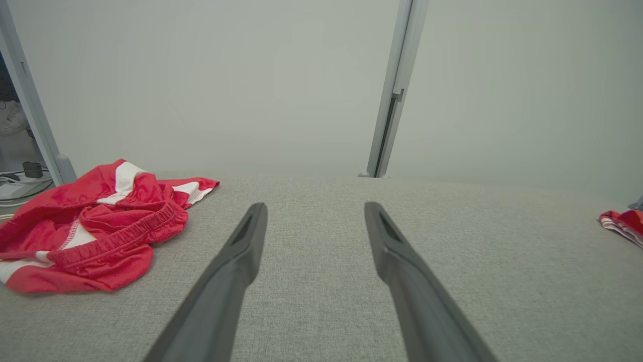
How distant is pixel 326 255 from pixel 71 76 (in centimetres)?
86.6

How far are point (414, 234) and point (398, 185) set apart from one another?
16.3 centimetres

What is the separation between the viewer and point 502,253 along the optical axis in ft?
0.976

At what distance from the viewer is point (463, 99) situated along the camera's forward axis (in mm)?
698

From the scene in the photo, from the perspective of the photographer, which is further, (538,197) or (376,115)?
(376,115)

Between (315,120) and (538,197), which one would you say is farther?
(315,120)

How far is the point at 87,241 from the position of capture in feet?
0.762

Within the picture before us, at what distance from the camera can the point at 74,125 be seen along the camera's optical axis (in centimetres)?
69.6

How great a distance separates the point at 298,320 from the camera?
0.677 ft

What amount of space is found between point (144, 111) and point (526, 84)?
1.096 m

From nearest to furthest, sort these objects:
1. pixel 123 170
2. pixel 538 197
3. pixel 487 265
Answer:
pixel 487 265
pixel 123 170
pixel 538 197

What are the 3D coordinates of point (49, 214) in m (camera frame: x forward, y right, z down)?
(0.264, -0.310, 0.025)

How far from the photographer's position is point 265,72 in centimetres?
65.7

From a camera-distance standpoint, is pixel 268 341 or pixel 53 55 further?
pixel 53 55

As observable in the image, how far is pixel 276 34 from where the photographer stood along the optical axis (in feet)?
2.020

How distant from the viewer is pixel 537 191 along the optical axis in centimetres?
51.6

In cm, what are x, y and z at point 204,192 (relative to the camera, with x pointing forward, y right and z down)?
(36.5, -17.5, 0.0)

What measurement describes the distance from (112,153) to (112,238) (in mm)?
715

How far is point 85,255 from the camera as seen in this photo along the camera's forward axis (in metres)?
0.210

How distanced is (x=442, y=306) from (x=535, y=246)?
36.1 centimetres

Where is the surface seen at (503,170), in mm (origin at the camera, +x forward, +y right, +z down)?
(813, 611, -77)

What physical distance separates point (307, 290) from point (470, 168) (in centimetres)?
78.7

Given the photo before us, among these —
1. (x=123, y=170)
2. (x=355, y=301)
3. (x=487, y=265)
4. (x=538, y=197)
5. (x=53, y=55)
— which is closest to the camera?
(x=355, y=301)
